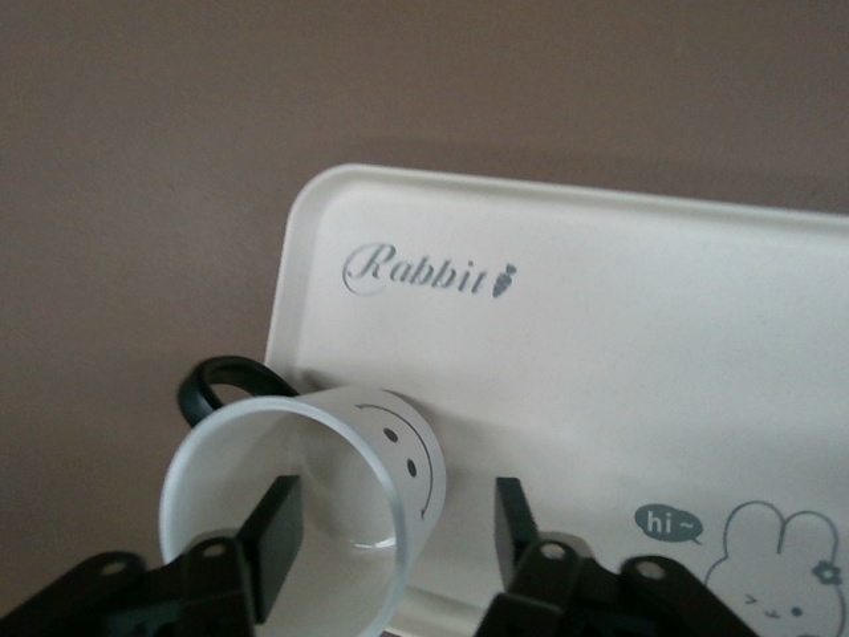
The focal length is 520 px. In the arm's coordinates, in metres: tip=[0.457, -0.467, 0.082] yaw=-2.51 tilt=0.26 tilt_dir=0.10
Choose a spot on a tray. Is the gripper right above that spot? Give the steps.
Tray: pixel (634, 354)
Spot straight below the gripper: (400, 513)
Error right in the image ≈ 0.085 m
Error up in the image ≈ 0.049 m
Image right, in the arm's axes = (cos(yaw), sin(yaw)) = (cos(-2.51), sin(-2.51)) = (-0.807, -0.590)
Image up, in the arm's axes = (-sin(yaw), cos(yaw)) = (0.590, -0.807)
Move = error right × image right + error up × image up = 0.085 × (-0.807, -0.590) + 0.049 × (0.590, -0.807) = (-0.040, -0.090) m
Target = tip + move = (0.457, -0.467) + (-0.040, -0.090) = (0.417, -0.557) m
Length of the move = √((-0.040)² + (-0.090)²) = 0.098 m
Lined up (within 0.02 m)? 0.098 ≥ 0.02, so no
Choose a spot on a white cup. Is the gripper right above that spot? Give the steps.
White cup: pixel (240, 445)
Spot straight below the gripper: (400, 513)
Error right in the image ≈ -0.073 m
Error up in the image ≈ 0.017 m
Image right, in the arm's axes = (cos(yaw), sin(yaw)) = (cos(-2.51), sin(-2.51)) = (-0.807, -0.590)
Image up, in the arm's axes = (-sin(yaw), cos(yaw)) = (0.590, -0.807)
Move = error right × image right + error up × image up = -0.073 × (-0.807, -0.590) + 0.017 × (0.590, -0.807) = (0.069, 0.029) m
Target = tip + move = (0.457, -0.467) + (0.069, 0.029) = (0.526, -0.438) m
Length of the move = √(0.069² + 0.029²) = 0.075 m
Lined up (within 0.02 m)? 0.075 ≥ 0.02, so no
